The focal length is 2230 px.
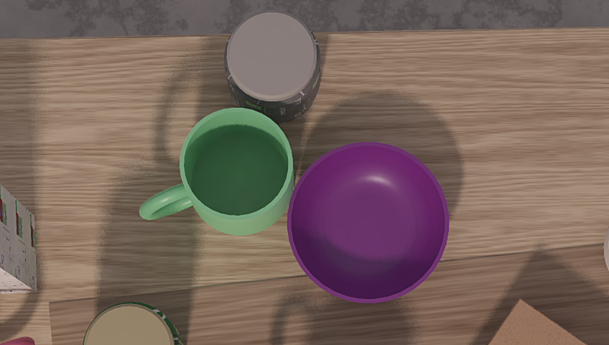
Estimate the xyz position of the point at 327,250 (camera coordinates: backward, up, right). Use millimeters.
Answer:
(-1621, -57, 16)

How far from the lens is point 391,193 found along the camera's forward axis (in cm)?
162.9

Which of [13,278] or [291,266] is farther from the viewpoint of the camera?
[291,266]

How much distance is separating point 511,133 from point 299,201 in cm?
16.6

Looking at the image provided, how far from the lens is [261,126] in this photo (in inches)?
62.29

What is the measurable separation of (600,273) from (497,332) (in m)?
0.10

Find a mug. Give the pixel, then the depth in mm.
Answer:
(231, 174), 1632 mm

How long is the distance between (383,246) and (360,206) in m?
0.03

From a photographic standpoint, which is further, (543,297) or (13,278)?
(543,297)

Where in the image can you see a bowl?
(368, 222)

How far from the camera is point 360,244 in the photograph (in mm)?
1624

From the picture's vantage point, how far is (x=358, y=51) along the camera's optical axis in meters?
1.65

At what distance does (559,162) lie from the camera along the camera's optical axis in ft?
5.37

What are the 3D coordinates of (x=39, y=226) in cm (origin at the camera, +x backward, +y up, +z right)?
(-163.2, -4.0, -19.3)

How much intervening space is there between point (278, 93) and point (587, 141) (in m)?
0.25

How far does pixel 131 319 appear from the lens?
5.009 ft

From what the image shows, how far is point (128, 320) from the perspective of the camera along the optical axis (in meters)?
1.53

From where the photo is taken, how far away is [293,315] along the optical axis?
162.1 cm
